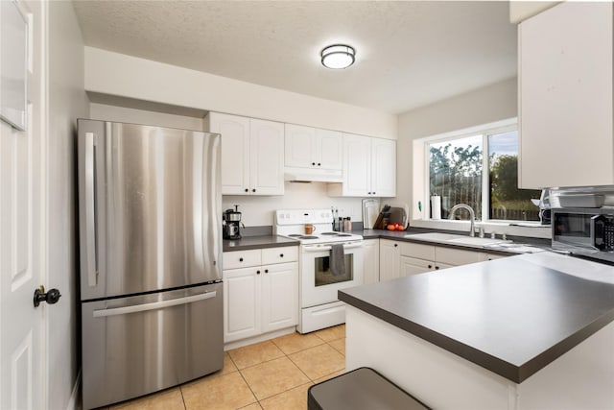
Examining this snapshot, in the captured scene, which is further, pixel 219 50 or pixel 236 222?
pixel 236 222

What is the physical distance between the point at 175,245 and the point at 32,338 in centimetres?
91

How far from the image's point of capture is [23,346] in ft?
3.38

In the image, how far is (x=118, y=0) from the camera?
5.69 ft

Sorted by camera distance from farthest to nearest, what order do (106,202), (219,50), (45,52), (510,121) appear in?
(510,121), (219,50), (106,202), (45,52)

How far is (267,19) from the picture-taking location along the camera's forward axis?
74.5 inches

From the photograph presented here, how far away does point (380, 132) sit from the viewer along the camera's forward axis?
3809mm

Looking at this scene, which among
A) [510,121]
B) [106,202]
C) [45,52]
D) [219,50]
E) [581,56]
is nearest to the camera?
[581,56]

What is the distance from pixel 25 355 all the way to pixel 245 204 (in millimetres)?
2185

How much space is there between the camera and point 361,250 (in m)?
3.20

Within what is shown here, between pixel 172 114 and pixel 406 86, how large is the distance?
2.34 metres

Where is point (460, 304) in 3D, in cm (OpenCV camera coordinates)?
(52, 34, 99)

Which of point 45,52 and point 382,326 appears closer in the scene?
point 382,326

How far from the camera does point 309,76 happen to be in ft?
8.98

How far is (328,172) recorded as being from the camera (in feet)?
11.1

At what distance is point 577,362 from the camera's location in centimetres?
99

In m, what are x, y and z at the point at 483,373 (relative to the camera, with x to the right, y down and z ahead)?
(0.45, 0.43, 0.74)

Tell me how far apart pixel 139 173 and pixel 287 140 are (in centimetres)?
157

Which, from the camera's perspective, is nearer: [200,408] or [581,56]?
[581,56]

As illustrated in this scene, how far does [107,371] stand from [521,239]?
346 centimetres

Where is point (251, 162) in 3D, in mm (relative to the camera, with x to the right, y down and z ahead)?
(-543, -416, 2881)

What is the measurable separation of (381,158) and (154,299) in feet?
9.95

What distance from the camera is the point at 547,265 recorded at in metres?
1.54
